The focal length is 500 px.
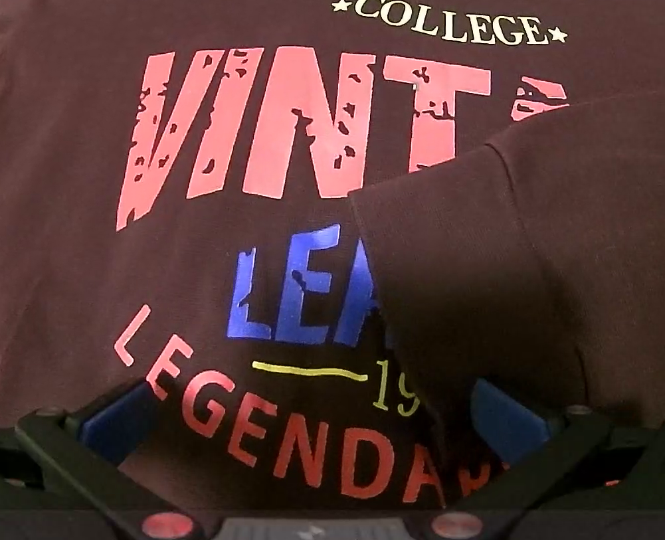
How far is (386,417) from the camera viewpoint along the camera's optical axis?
14.5 centimetres

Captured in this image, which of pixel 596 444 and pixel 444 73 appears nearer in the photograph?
pixel 596 444

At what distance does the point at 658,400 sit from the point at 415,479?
0.09 meters

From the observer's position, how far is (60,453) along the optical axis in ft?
0.24

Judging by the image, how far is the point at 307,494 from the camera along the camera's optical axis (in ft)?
0.46

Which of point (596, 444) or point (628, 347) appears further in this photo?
point (628, 347)

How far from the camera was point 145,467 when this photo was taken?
147mm

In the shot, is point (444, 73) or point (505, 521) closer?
point (505, 521)

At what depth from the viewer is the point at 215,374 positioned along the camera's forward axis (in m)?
0.15

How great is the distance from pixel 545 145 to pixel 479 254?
55mm

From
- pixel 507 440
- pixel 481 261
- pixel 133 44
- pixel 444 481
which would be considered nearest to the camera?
pixel 507 440

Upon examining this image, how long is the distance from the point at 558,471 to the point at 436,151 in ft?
0.43

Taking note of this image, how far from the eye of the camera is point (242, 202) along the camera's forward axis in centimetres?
17.5

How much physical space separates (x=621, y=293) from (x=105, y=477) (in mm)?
158

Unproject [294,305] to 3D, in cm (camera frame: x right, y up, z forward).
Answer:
(-1.2, -1.2, 16.2)

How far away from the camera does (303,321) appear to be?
160 millimetres

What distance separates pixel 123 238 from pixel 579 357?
16.7 cm

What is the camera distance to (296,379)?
152 mm

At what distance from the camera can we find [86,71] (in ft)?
0.70

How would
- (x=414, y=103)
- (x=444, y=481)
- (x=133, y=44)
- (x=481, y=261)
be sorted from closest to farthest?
(x=444, y=481)
(x=481, y=261)
(x=414, y=103)
(x=133, y=44)

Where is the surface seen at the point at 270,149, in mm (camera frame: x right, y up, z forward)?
(-23, 46, 182)

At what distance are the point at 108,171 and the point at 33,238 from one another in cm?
4.3

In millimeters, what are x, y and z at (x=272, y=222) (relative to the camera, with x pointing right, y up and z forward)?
(-21, 16, 172)
